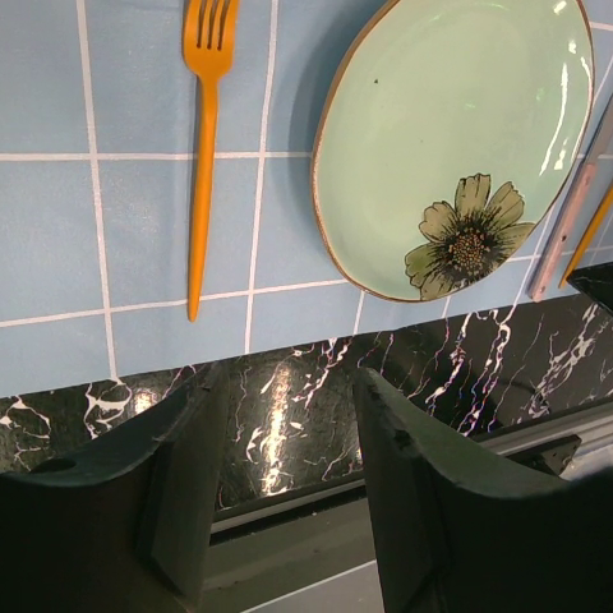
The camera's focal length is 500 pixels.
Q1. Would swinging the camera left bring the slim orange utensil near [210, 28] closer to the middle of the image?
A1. yes

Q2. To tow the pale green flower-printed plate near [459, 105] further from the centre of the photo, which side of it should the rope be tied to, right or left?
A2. right

